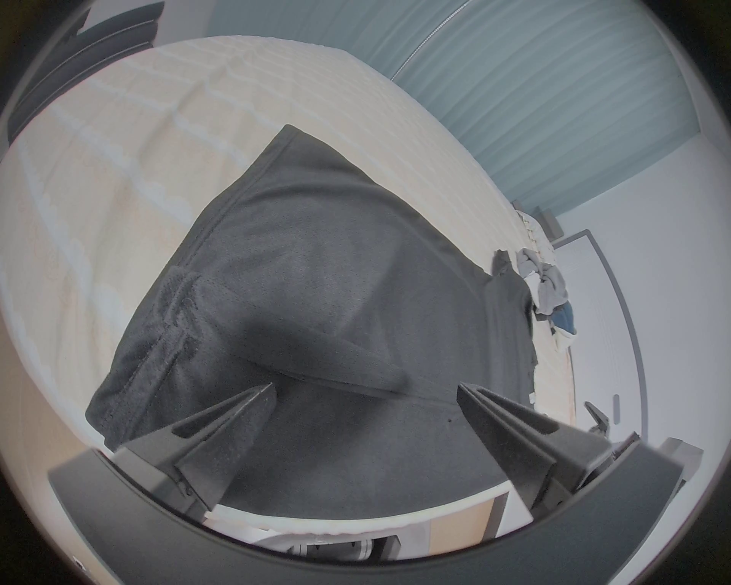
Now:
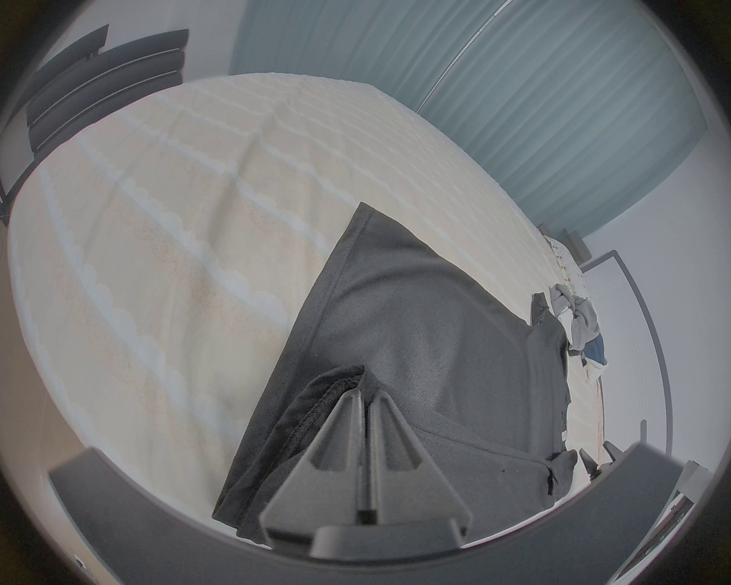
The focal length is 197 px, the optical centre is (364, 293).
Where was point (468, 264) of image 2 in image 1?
[416, 203]
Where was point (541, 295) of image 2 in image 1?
[505, 252]
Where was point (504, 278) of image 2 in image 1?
[461, 227]
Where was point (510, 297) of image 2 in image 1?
[467, 246]
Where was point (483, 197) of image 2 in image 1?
[448, 158]
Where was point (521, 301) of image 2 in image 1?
[480, 254]
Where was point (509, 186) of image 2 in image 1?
[482, 159]
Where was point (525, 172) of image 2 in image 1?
[500, 147]
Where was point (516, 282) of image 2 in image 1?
[476, 235]
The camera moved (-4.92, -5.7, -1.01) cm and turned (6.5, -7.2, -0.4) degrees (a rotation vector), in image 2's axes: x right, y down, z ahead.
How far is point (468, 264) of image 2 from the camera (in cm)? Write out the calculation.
In image 1: (416, 203)
Lens distortion: too large to triangulate
Depth by eye ≈ 28.2 cm
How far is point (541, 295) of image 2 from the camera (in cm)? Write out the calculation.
In image 1: (505, 252)
Lens distortion: too large to triangulate
Depth by eye ≈ 38.9 cm
